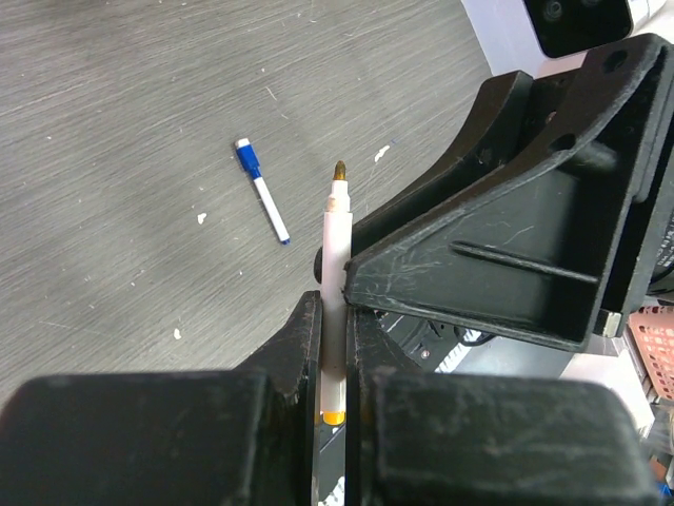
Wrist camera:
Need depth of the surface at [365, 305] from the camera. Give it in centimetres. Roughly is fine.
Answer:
The depth of the surface at [365, 305] is 12 centimetres.
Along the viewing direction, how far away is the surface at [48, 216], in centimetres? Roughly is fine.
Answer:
The surface at [48, 216] sits 32 centimetres from the camera.
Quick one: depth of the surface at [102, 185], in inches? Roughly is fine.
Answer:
The surface at [102, 185] sits 13 inches from the camera.
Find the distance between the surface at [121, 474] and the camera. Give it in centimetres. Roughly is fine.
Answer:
From the lens, the surface at [121, 474] is about 3 centimetres away.
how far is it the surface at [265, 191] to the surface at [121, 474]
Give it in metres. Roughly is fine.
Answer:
The segment joining the surface at [265, 191] and the surface at [121, 474] has a length of 0.39 metres.
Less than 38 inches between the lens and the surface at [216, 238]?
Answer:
yes
